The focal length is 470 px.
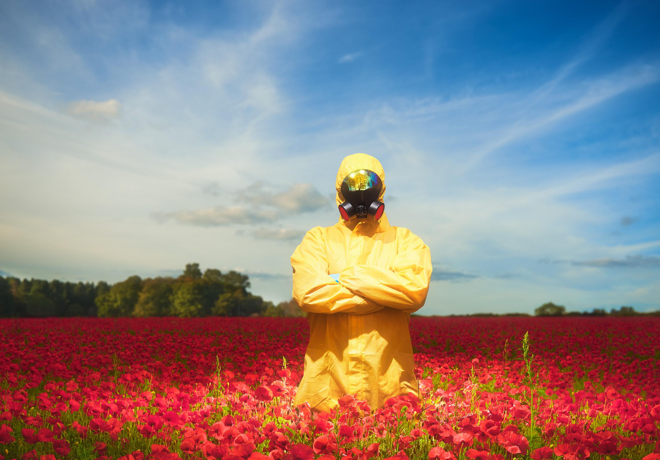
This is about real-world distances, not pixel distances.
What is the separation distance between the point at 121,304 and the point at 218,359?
215ft

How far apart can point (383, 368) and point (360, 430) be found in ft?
3.20

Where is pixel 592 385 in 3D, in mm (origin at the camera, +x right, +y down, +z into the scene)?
(3619, 2144, 6299)

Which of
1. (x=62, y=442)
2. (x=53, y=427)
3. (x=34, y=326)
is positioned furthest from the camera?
(x=34, y=326)

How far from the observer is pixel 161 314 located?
51561 mm

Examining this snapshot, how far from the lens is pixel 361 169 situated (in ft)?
14.0

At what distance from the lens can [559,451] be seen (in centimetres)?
280

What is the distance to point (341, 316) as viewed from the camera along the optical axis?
4.24 m

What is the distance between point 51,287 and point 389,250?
186 feet

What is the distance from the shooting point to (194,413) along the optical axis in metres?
3.89

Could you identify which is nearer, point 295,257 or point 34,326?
point 295,257

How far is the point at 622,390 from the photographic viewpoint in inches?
242

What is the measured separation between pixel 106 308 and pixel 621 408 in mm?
72369

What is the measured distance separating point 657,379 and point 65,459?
7.65 meters

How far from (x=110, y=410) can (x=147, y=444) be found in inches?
15.2

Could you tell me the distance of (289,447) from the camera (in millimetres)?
2678

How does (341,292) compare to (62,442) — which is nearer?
(62,442)

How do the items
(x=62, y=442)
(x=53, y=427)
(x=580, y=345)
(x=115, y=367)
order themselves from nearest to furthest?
(x=62, y=442) < (x=53, y=427) < (x=115, y=367) < (x=580, y=345)

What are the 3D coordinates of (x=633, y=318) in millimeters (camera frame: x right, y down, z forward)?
(15783, 4583, 23579)

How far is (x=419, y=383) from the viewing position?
17.0ft

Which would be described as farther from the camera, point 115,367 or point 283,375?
point 115,367

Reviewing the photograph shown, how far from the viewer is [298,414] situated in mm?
3568

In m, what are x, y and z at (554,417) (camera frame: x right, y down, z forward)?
(1.97, 1.65, 4.04)
